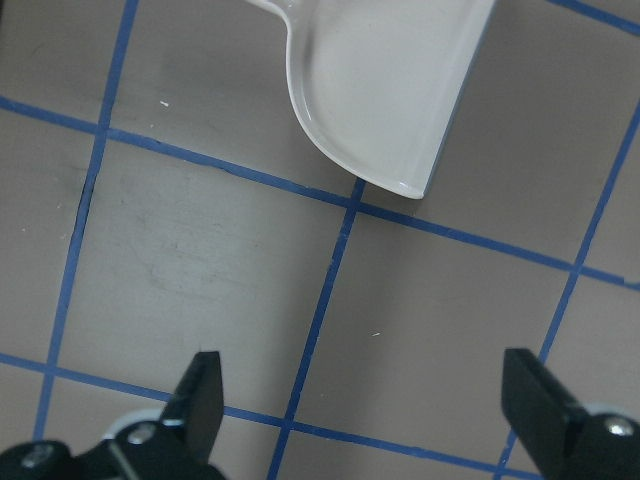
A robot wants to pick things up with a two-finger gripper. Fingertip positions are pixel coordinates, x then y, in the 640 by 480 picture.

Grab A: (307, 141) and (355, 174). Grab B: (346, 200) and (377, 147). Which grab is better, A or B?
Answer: B

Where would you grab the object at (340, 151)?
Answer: [[324, 185], [350, 137]]

